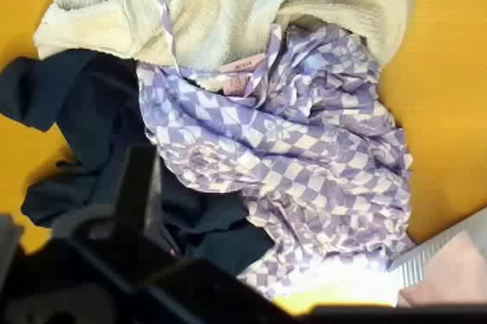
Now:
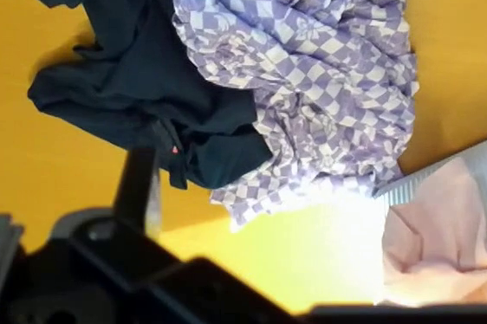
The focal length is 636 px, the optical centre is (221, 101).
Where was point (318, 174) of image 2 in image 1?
[326, 255]
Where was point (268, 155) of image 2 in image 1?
[270, 243]
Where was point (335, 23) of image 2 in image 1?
[305, 119]
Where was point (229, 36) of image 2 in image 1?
[198, 147]
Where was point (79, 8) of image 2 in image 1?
[53, 127]
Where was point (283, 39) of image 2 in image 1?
[253, 143]
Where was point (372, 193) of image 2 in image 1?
[386, 266]
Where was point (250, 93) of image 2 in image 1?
[234, 193]
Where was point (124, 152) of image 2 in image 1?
hidden
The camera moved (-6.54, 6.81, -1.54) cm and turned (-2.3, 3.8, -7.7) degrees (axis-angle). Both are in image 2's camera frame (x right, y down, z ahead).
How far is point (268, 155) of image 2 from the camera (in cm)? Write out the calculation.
Same point in image 1: (270, 243)
Lens distortion: small
Corrected for the turn = (270, 243) rotated by (2.3, -3.8, 7.7) degrees = (210, 219)
Parallax in y = 219 - 155 = 64 px
Pixels from centre = 219 - 101 = 118 px
Depth = (focal length · move down - pixels from centre · move ahead) / parallax = (636 · 6.81 - 118 · (-1.54)) / 64 = (4331.16 - (-181.72)) / 64 = 4512.88 / 64 = 70.5 cm
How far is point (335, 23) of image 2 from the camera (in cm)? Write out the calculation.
Same point in image 1: (305, 119)
Lens distortion: small
Corrected for the turn = (305, 119) rotated by (2.3, -3.8, 7.7) degrees = (261, 102)
Parallax in y = 102 - 23 = 79 px
Pixels from centre = 102 - 101 = 1 px
Depth = (focal length · move down - pixels from centre · move ahead) / parallax = (636 · 6.81 - 1 · (-1.54)) / 79 = (4331.16 - (-1.54)) / 79 = 4332.7 / 79 = 54.8 cm
